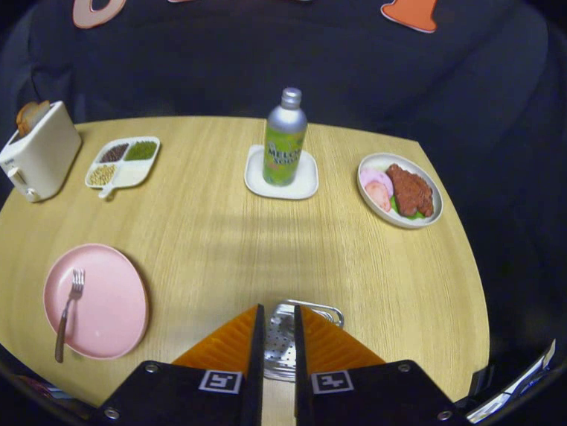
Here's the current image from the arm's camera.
grip width for the green-labelled metal bottle at (287, 124)	0.05 meters
the green-labelled metal bottle at (287, 124) to the pink plate at (106, 328) dist	0.42 meters
distance camera to the pink plate at (106, 328)	0.24 meters
